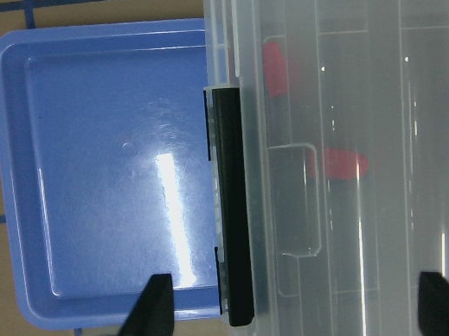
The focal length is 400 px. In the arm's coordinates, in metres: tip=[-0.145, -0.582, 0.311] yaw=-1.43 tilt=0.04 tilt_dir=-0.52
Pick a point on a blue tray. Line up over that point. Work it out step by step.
Blue tray: at (100, 116)
Going straight down, the gripper lands at: (270, 163)
Error right in the image ≈ -0.194 m
Error up in the image ≈ 0.058 m
Image right, in the arm's axes = (cos(yaw), sin(yaw)) = (cos(-1.43), sin(-1.43)) = (0.140, -0.990)
Image up, in the arm's axes = (-sin(yaw), cos(yaw)) = (0.990, 0.140)
Move = error right × image right + error up × image up = -0.194 × (0.140, -0.990) + 0.058 × (0.990, 0.140) = (0.030, 0.200) m
Target = tip + move = (-0.145, -0.582) + (0.030, 0.200) = (-0.115, -0.382) m
Length of the move = √(0.030² + 0.200²) = 0.202 m
Lined up to begin with (within 0.02 m)? 0.202 ≥ 0.02, so no
